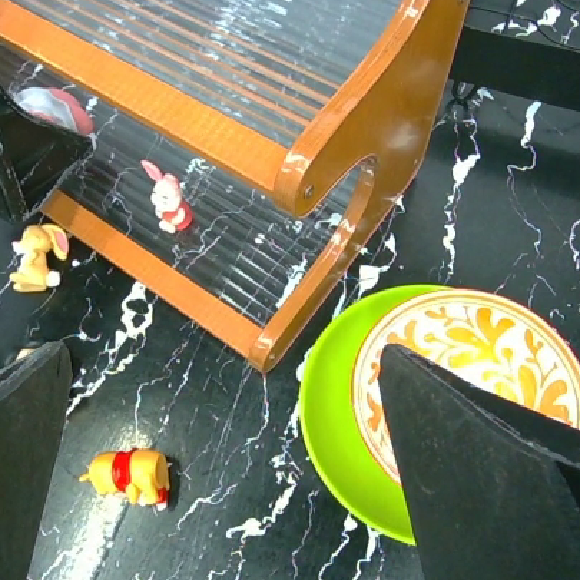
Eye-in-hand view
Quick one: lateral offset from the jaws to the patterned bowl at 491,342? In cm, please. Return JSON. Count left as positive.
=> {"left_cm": -14.9}
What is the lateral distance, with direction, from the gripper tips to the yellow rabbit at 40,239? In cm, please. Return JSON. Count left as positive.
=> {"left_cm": 13.2}
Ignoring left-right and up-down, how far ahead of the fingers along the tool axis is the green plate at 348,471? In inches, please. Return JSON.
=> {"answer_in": 1.7}
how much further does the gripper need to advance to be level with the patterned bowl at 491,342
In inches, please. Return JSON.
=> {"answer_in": 3.7}
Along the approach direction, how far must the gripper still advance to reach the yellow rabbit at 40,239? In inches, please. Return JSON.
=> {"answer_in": 8.0}
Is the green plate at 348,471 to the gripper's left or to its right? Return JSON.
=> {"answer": "right"}
